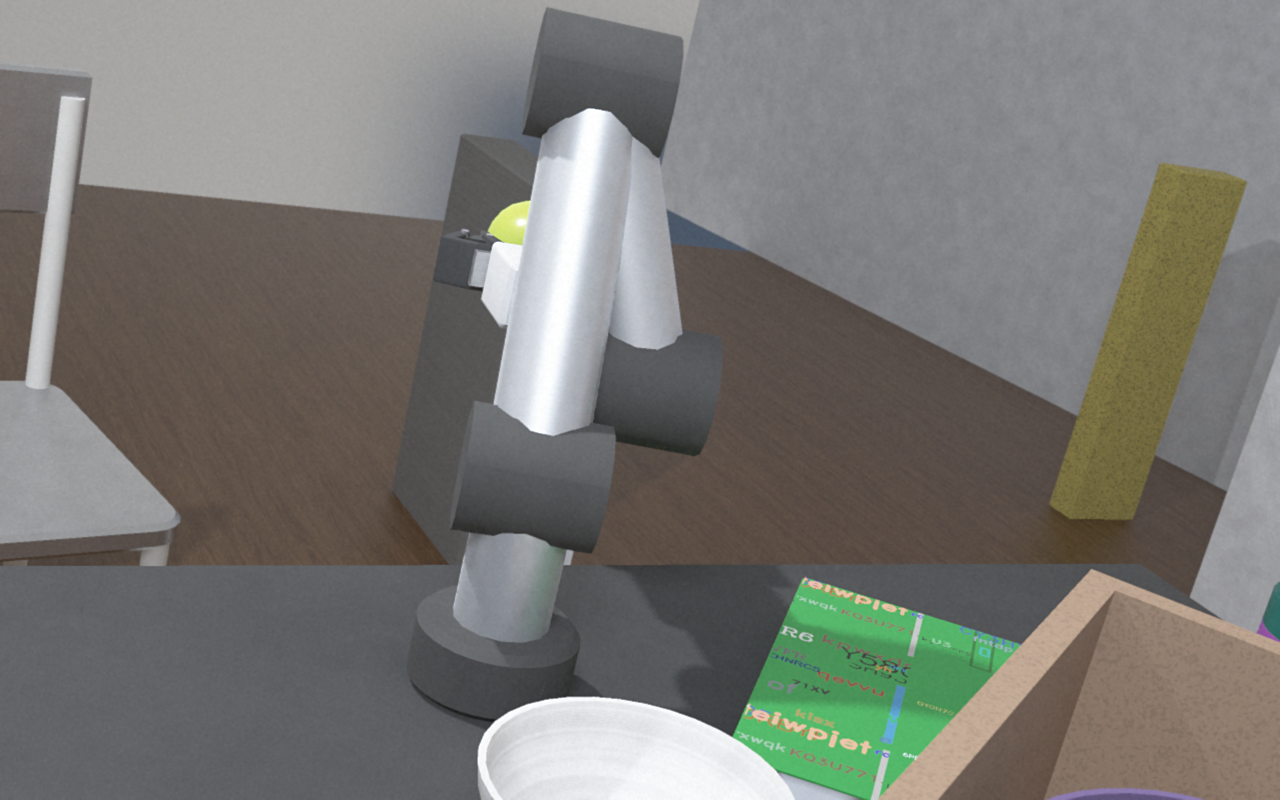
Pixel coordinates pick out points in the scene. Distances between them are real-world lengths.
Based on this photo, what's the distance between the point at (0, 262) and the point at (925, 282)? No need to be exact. The distance is about 2.6 m.
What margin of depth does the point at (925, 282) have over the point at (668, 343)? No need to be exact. 4.4 m more distance.
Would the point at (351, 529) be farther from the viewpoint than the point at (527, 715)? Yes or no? Yes.
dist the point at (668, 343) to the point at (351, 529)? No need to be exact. It comes to 2.3 m.
